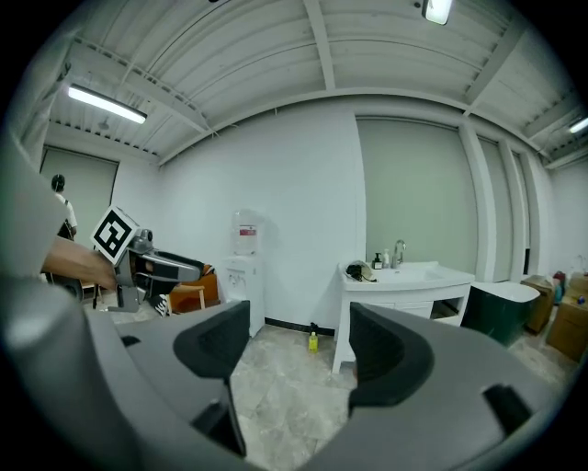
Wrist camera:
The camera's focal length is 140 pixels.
**Pixel x=403, y=189 is how far from the camera? I need it in metres.**
Roughly 1.26 m

**Pixel x=217, y=238 is how far from the camera? I need it in metres.**
Roughly 1.80 m

**Pixel x=199, y=283 is how far from the camera? I need it in metres.**
Roughly 1.57 m

**Pixel x=361, y=132 is how far from the camera? I need it in metres.**
Roughly 1.39 m

**Pixel x=334, y=261 is how far from the camera? I need it in metres.**
Roughly 1.32 m

**Pixel x=187, y=252 is how far from the camera? I need it in metres.**
Roughly 2.03 m

**camera to pixel x=337, y=166 distance pls
I need it in metres.**
Roughly 1.32 m

